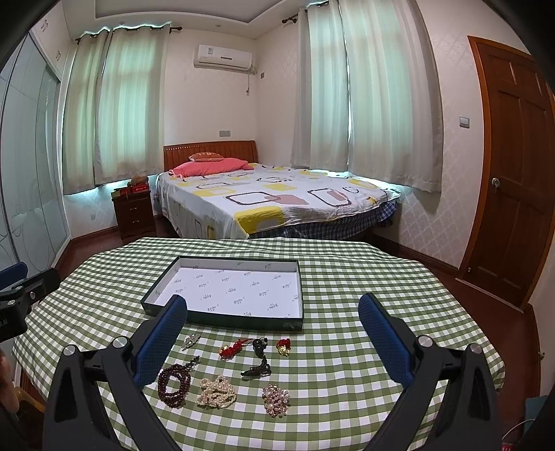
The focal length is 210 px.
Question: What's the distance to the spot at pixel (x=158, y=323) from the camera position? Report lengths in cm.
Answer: about 8.1 centimeters

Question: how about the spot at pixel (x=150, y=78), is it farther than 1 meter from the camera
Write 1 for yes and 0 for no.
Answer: 1

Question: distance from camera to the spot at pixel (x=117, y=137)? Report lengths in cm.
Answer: about 178.9 centimeters

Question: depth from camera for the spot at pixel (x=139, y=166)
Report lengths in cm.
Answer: about 209.7 centimeters

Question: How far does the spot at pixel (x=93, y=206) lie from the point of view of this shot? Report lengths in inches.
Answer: about 75.3 inches

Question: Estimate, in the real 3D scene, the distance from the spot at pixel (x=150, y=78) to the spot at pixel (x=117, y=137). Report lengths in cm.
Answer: about 84.0 centimeters

